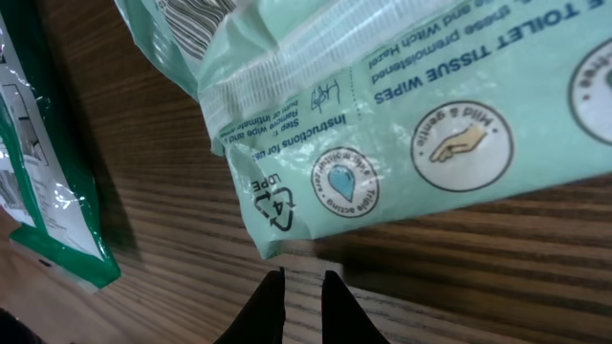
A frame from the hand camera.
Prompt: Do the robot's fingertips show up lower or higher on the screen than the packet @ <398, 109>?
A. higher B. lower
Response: B. lower

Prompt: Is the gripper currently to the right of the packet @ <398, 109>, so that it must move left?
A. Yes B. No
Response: B. No

